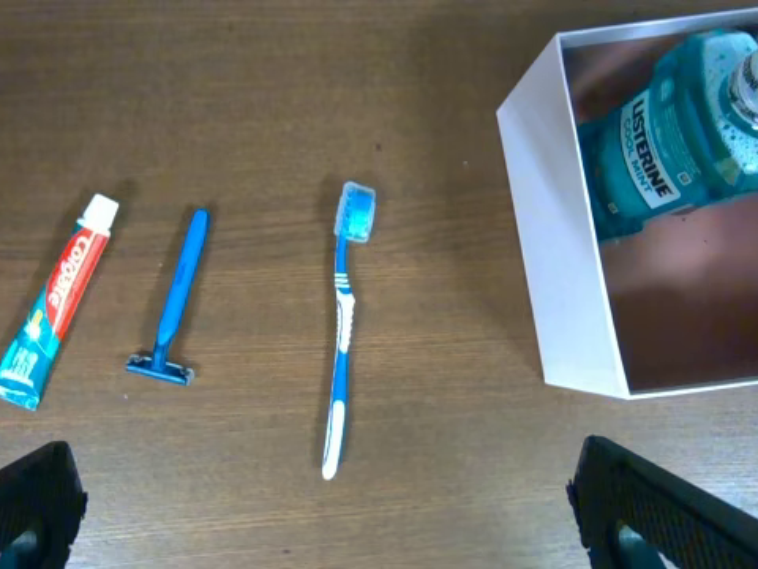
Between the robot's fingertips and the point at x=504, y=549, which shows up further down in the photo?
the point at x=504, y=549
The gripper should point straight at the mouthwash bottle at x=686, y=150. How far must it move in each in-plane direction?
right: 16.0 cm, up: 2.6 cm
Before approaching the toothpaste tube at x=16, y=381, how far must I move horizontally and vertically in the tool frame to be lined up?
left: 19.7 cm, down: 12.2 cm
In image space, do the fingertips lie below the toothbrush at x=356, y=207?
yes
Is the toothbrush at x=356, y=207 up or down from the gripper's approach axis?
down
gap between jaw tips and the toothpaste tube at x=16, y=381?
about 30.0 cm
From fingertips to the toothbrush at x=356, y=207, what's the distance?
about 25.3 cm
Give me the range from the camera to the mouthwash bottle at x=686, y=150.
about 22.9 cm
